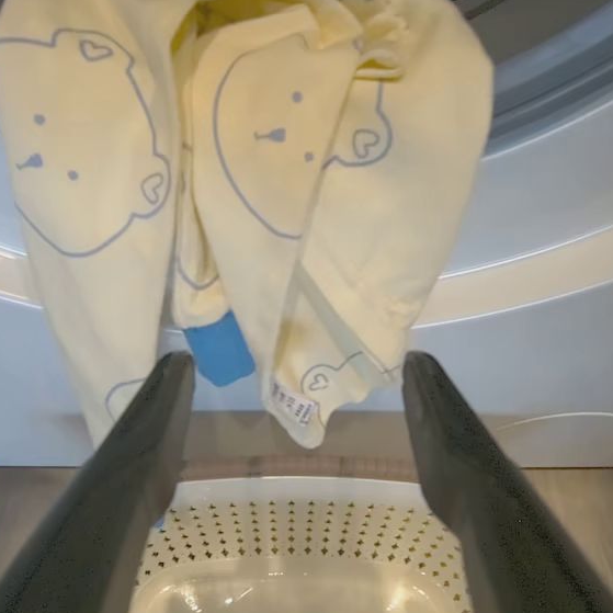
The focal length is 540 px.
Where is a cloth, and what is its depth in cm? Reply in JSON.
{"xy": [242, 99], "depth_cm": 16.3}
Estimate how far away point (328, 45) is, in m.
0.17
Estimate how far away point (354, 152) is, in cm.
16.4
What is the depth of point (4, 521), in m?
0.44
